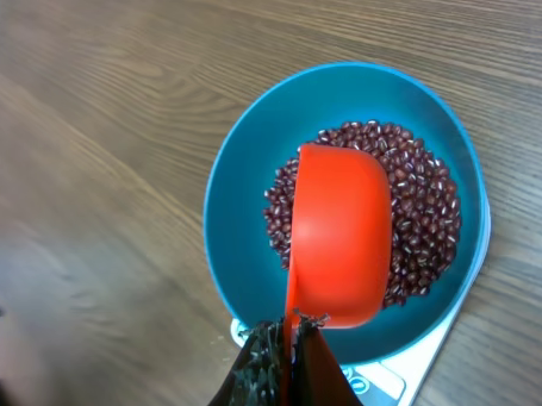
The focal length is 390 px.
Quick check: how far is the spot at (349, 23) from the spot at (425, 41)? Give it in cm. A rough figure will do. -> 7
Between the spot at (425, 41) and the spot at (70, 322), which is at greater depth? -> spot at (70, 322)
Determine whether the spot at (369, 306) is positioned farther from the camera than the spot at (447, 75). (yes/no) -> No.
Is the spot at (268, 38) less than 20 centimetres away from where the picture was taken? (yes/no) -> No.
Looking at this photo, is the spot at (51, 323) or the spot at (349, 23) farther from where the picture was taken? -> spot at (51, 323)
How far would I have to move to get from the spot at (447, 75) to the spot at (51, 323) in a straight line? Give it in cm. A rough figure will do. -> 54
